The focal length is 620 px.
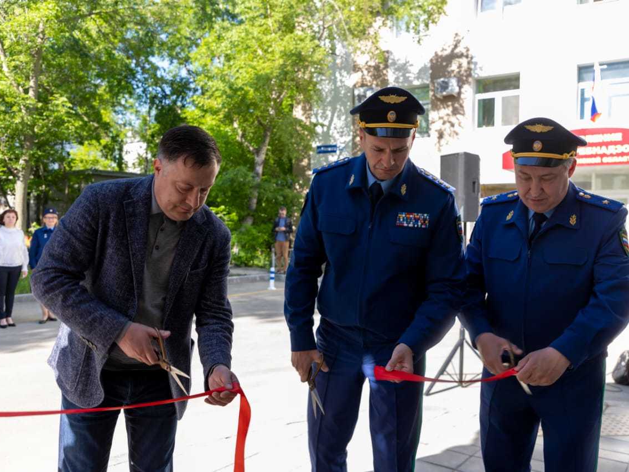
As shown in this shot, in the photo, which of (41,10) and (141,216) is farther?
(41,10)

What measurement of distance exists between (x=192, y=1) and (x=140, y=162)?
35.4 feet

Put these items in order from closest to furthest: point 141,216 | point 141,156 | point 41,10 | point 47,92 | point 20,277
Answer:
point 141,216 → point 20,277 → point 41,10 → point 47,92 → point 141,156

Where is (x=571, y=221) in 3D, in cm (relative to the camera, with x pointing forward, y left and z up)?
(253, -104, 6)

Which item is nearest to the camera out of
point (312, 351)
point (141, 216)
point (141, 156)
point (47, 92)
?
point (141, 216)

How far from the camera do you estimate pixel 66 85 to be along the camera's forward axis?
1975 cm

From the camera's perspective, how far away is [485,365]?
2678mm

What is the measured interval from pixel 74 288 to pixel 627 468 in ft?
11.7

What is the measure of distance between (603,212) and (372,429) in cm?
134

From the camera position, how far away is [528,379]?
2.37m

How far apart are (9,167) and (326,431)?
19.3 meters

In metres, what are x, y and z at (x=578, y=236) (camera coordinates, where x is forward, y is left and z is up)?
(2.51, -1.06, 0.00)

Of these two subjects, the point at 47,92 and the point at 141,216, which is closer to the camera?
the point at 141,216

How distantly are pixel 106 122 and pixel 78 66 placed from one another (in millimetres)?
3803

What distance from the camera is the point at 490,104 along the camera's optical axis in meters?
20.4

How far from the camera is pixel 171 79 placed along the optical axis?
88.7 feet

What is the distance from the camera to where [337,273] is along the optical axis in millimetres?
2736

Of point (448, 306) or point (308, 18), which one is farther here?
point (308, 18)

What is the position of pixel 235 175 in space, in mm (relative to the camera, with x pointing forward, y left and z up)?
(20786, 2634, 2008)

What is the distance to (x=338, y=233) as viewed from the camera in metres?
2.72

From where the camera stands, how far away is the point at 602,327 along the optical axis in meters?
2.35

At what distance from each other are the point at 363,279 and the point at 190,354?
2.62 ft

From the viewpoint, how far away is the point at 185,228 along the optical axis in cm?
246
